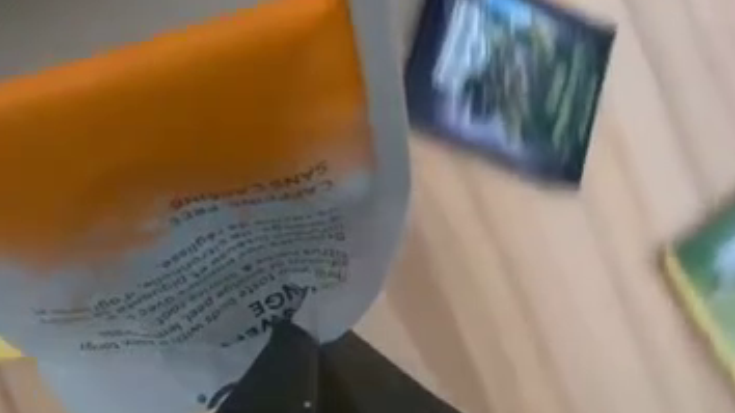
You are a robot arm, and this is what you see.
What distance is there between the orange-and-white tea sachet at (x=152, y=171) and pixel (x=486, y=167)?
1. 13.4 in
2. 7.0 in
2

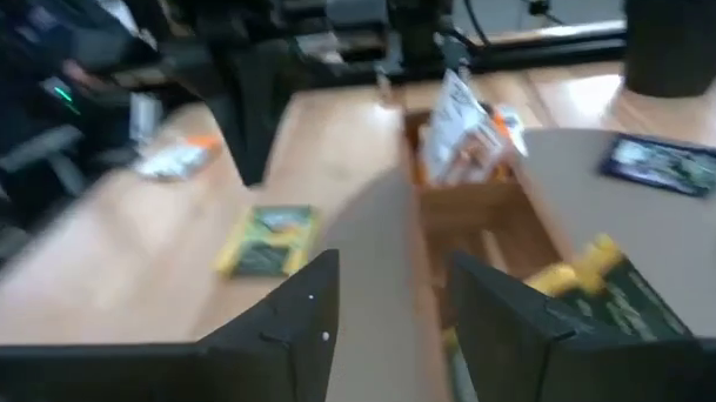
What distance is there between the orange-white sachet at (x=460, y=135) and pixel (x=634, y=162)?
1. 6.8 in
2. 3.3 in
1

